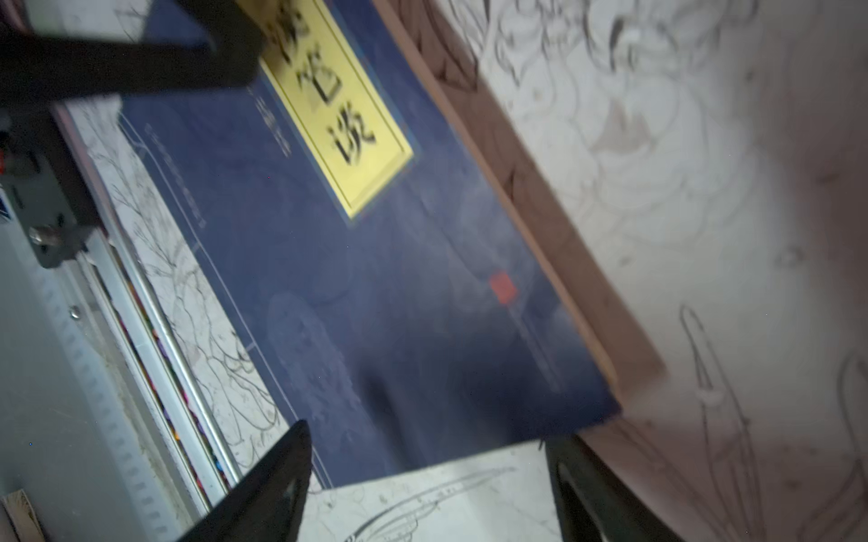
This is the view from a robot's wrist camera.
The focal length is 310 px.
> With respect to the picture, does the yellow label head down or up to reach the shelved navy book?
down
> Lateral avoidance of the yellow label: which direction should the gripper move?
right
